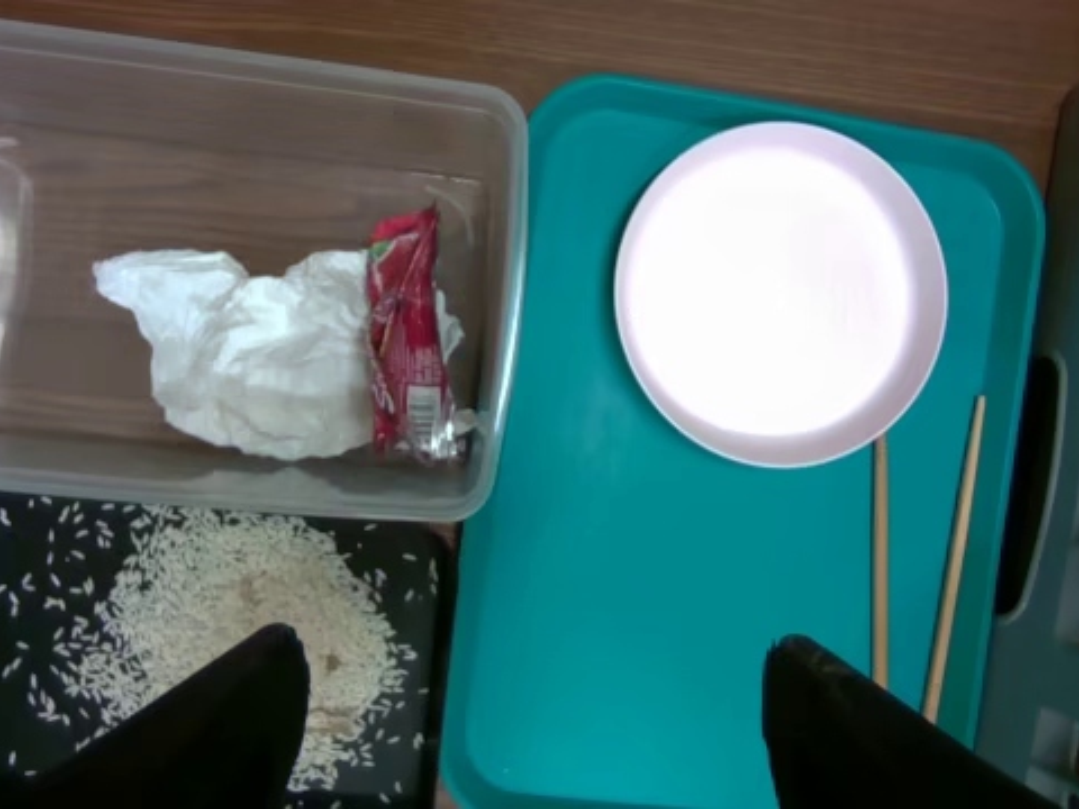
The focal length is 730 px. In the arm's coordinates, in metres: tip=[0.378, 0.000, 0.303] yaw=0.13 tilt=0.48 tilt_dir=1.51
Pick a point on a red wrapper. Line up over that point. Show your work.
Red wrapper: at (414, 428)
Where the gripper would land: (486, 488)
Error right in the picture ≈ -0.033 m
Error up in the picture ≈ 0.024 m
Picture right, in the arm's axes = (cos(yaw), sin(yaw)) = (cos(0.13), sin(0.13)) = (0.992, 0.130)
Picture up, in the arm's axes = (-sin(yaw), cos(yaw)) = (-0.130, 0.992)
Move = error right × picture right + error up × picture up = -0.033 × (0.992, 0.130) + 0.024 × (-0.130, 0.992) = (-0.036, 0.020) m
Goal = tip + move = (0.378, 0.000) + (-0.036, 0.020) = (0.342, 0.020) m
Distance to move = √((-0.036)² + 0.020²) = 0.041 m
Lined up already (within 0.02 m)? 0.041 ≥ 0.02, so no
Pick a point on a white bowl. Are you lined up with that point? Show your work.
White bowl: at (778, 257)
Where the gripper would land: (486, 488)
Error right in the picture ≈ 0.166 m
Error up in the picture ≈ 0.122 m
Picture right, in the arm's axes = (cos(yaw), sin(yaw)) = (cos(0.13), sin(0.13)) = (0.992, 0.130)
Picture up, in the arm's axes = (-sin(yaw), cos(yaw)) = (-0.130, 0.992)
Move = error right × picture right + error up × picture up = 0.166 × (0.992, 0.130) + 0.122 × (-0.130, 0.992) = (0.149, 0.143) m
Goal = tip + move = (0.378, 0.000) + (0.149, 0.143) = (0.527, 0.143) m
Distance to move = √(0.149² + 0.143²) = 0.207 m
Lined up (within 0.02 m)? 0.207 ≥ 0.02, so no
